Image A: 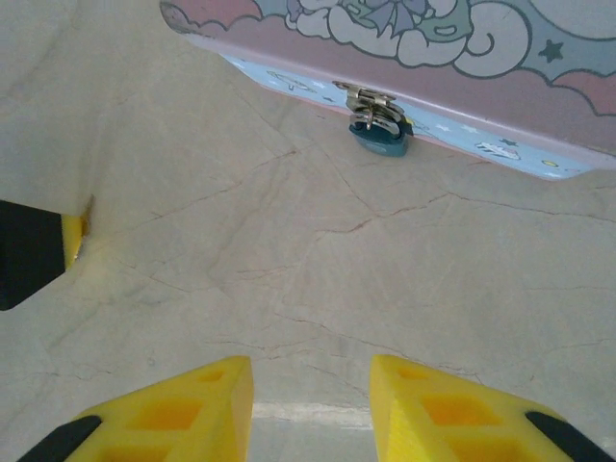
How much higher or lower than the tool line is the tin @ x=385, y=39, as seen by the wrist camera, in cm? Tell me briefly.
Approximately 7.5 cm up.
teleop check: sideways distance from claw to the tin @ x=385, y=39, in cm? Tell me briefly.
2.3 cm right to line up with the tin @ x=385, y=39.
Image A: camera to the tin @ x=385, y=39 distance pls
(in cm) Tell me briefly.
Estimated at 11.5 cm.
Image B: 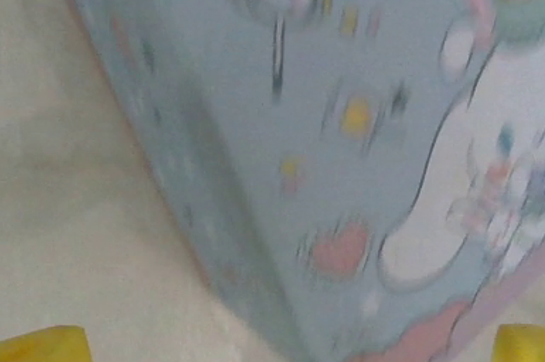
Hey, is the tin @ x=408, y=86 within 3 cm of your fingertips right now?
no
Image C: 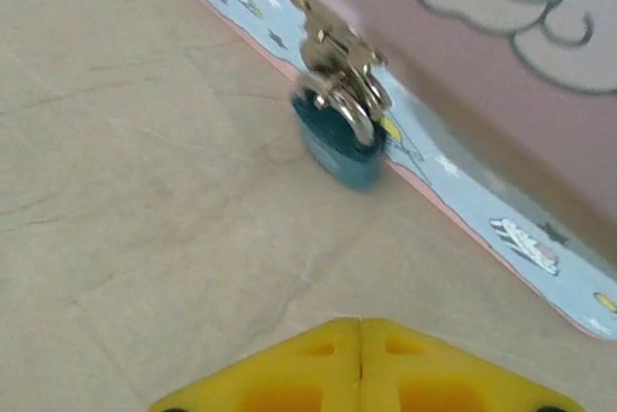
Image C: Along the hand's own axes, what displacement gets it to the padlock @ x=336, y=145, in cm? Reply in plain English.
0.5 cm left, 1.8 cm up and 4.1 cm forward in the hand's frame.
